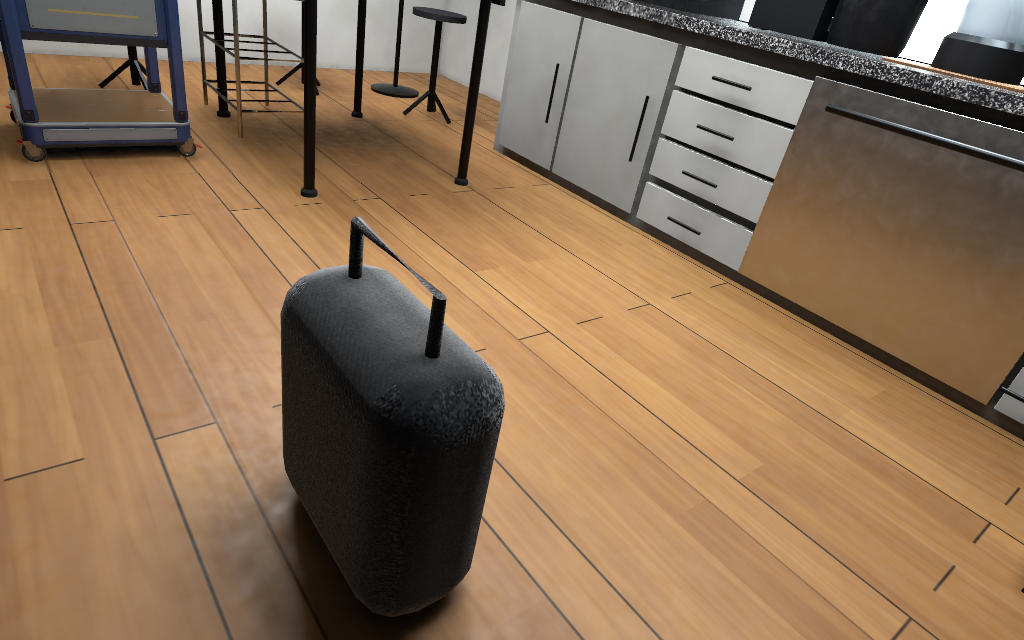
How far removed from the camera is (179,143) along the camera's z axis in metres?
2.784

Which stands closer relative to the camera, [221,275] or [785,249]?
[221,275]

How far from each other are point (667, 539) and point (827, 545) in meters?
0.399

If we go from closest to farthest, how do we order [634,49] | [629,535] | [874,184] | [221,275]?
[629,535], [221,275], [874,184], [634,49]

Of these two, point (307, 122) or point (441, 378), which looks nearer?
point (441, 378)

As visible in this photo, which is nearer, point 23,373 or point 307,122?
point 23,373

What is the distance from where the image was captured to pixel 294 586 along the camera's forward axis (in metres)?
1.132

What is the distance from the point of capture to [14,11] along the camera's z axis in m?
2.246

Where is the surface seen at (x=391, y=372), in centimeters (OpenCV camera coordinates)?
(-17.2, 7.5, 88.7)

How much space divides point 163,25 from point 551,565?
8.593 feet

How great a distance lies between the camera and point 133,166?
2.644 meters

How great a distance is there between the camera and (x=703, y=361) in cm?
207.6

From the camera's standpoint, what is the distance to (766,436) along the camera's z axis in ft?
5.830

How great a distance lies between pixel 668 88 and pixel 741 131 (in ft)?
1.422

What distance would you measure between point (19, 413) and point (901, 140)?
8.574 feet

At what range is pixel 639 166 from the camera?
295.0cm

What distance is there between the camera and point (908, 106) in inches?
80.27

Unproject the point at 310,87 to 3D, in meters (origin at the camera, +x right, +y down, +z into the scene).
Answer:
(-0.799, -0.922, 2.466)

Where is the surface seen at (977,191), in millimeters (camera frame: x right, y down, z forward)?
(1452, -401, 1938)

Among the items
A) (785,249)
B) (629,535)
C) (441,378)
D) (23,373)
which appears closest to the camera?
(441,378)

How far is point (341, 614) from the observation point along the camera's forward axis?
110.2cm

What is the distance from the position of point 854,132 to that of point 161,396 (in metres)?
2.315

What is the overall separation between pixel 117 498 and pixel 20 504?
0.161 meters
